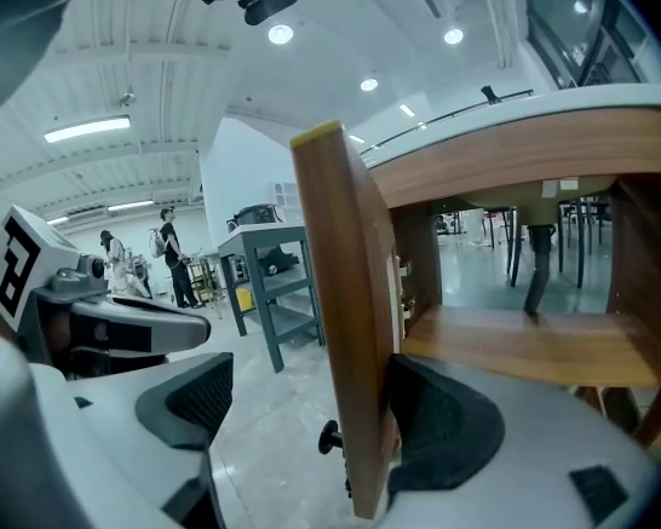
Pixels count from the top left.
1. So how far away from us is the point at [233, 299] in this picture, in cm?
The point at [233, 299] is at a depth of 130.7 cm.
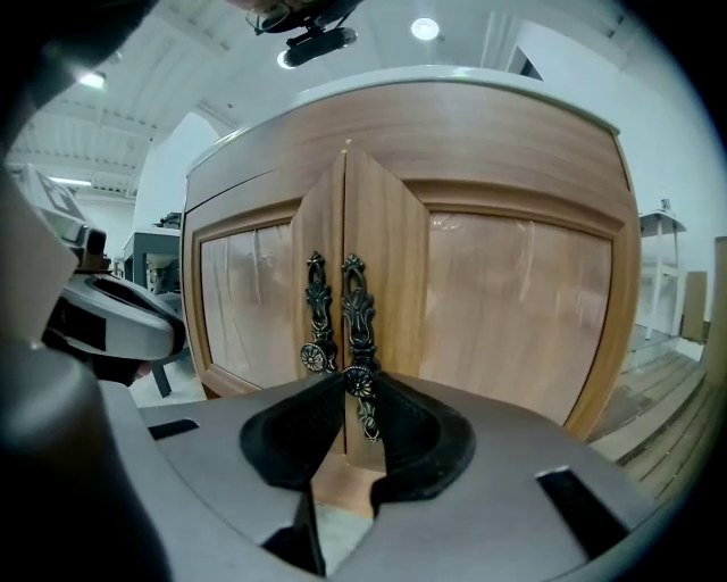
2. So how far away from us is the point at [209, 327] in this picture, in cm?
The point at [209, 327] is at a depth of 19.1 cm.
